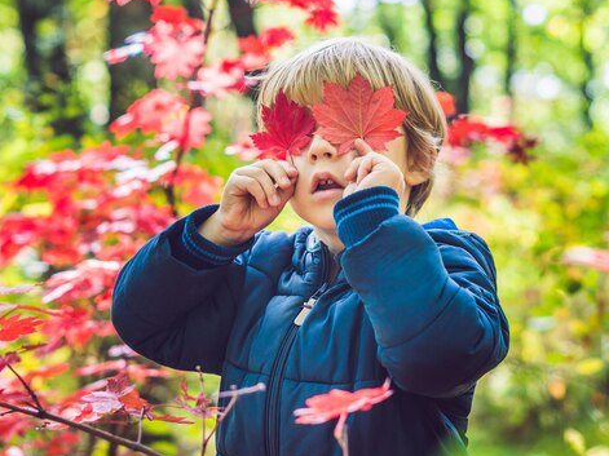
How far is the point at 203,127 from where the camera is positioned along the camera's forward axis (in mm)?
2294

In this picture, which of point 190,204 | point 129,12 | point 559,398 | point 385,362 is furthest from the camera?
point 559,398

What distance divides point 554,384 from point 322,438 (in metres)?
3.76

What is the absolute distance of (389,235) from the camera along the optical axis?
112 centimetres

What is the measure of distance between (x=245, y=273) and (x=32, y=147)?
8.47ft

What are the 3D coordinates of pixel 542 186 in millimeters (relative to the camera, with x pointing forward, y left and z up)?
(5295, -1800, 314)

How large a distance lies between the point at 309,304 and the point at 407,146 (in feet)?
1.34

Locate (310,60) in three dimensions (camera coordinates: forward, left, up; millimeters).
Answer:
(1478, -14, 361)

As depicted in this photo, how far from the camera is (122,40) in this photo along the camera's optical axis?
4.00 meters

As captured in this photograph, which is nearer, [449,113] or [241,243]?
[241,243]

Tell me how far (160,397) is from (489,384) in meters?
4.66

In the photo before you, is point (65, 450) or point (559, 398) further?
point (559, 398)

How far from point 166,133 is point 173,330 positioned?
93 centimetres

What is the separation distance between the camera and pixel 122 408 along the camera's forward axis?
125cm

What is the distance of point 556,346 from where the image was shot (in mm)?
5677

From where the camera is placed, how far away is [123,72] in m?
3.79

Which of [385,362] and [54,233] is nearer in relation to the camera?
[385,362]

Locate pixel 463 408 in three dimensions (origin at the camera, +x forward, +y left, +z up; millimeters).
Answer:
(1415, -320, -365)

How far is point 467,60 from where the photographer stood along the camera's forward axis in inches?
450

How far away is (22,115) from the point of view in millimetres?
4160

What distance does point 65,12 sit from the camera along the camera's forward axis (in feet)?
18.1

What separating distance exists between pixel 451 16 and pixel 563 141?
604 centimetres

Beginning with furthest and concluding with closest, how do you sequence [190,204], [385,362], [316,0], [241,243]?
[190,204] > [316,0] > [241,243] > [385,362]
